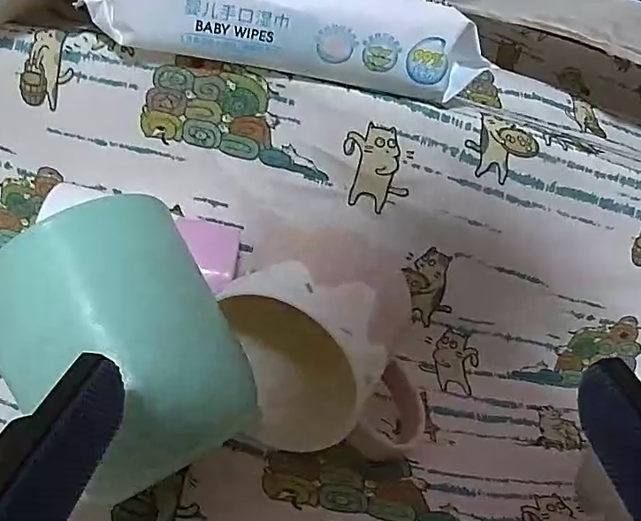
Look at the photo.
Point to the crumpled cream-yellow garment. This image doesn't seem to have a crumpled cream-yellow garment in it.
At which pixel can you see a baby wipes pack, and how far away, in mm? (289, 27), 249 mm
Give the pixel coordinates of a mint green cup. (103, 328)
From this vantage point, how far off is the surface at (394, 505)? 226 mm.
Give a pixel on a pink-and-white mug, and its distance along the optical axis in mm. (324, 363), 217 mm
